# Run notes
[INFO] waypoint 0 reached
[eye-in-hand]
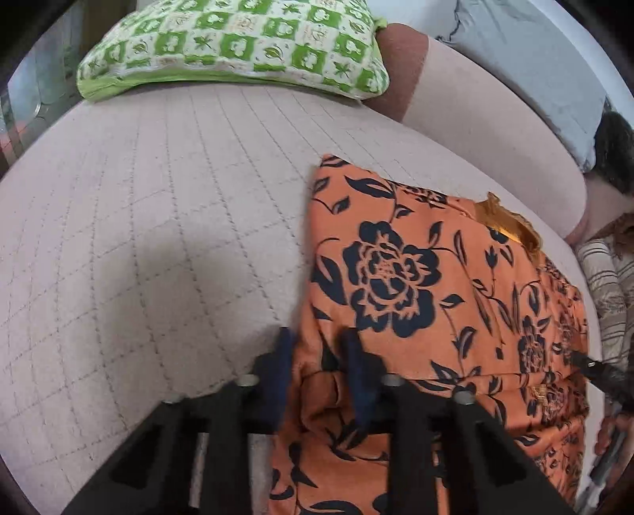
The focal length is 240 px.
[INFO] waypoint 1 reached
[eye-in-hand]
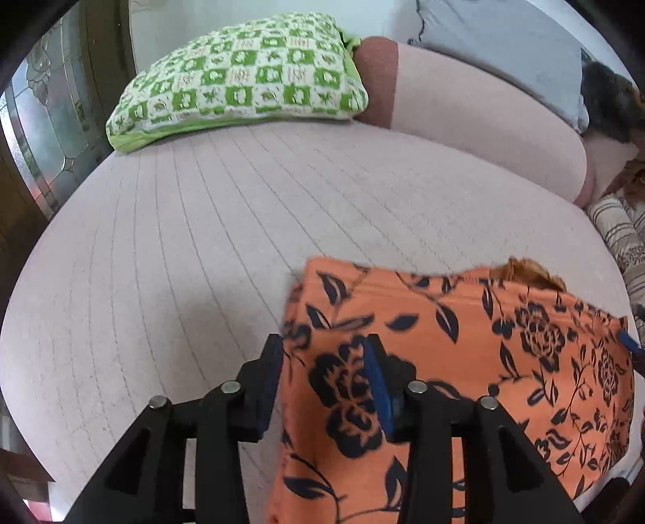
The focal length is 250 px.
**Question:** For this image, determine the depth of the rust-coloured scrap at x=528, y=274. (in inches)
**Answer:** 7.6 inches.

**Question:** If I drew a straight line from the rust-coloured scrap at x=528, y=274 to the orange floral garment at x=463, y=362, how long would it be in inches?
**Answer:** 5.7 inches.

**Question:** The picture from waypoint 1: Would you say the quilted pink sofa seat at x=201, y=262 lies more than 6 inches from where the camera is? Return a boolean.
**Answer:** True

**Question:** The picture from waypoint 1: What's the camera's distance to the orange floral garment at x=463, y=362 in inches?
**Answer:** 5.7 inches.

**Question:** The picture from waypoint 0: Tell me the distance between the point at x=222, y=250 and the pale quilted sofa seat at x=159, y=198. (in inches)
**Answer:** 2.8 inches.

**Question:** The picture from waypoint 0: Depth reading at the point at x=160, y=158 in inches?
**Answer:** 6.5 inches.

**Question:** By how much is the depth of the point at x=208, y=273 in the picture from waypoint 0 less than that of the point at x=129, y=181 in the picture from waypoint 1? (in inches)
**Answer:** 6.4 inches.

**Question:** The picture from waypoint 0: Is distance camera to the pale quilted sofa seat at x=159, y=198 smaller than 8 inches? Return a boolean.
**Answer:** True

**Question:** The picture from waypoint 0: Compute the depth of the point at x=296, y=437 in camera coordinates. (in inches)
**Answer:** 3.8 inches.

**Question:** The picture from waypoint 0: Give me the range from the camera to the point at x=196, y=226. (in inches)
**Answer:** 5.6 inches.

